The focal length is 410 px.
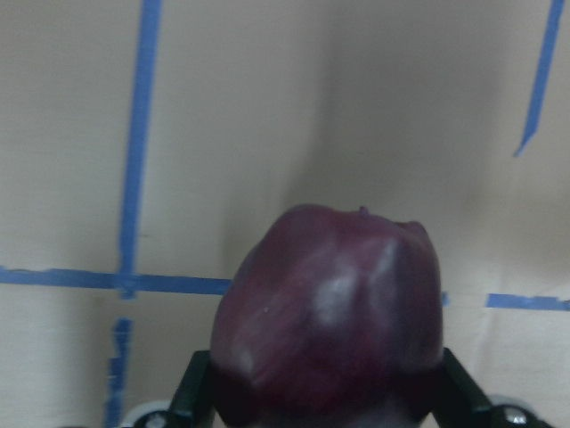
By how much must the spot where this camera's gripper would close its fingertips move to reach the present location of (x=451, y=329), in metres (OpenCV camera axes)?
(0.101, 0.021, 0.124)

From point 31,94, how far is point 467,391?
23.5 centimetres

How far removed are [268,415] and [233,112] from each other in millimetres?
161

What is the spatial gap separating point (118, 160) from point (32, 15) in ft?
0.268

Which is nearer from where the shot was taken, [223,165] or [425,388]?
[425,388]

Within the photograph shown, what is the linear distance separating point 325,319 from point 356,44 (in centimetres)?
18.0

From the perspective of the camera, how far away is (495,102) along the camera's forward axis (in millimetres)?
264

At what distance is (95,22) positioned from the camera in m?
0.212

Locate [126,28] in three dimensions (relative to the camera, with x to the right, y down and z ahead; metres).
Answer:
(-0.084, -0.098, 0.216)

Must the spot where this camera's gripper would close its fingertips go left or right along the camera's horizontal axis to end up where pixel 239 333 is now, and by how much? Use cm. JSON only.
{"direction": "left", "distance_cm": 2.8}

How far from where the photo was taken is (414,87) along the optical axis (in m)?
0.251

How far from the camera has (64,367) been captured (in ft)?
0.776

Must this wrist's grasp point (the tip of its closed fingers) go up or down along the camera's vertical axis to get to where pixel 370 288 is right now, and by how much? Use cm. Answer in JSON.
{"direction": "up", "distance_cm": 3.7}

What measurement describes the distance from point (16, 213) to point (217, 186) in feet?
0.350

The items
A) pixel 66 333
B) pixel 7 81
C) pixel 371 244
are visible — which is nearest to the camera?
pixel 371 244

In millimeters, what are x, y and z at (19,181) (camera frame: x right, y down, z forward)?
(-141, -18, 217)

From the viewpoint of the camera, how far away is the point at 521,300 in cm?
29.1

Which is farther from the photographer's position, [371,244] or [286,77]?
[286,77]

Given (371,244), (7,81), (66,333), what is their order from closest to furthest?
(371,244), (7,81), (66,333)

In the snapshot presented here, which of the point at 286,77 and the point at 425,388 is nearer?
the point at 425,388

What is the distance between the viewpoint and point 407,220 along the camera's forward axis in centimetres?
26.5

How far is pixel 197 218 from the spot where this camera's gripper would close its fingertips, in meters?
0.116

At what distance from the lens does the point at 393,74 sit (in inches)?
9.74

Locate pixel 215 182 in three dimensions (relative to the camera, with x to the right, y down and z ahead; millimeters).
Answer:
(-41, -19, 237)

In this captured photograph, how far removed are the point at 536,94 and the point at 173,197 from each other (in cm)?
24.0

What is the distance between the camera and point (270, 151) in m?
0.240

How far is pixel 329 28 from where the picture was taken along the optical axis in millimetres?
236
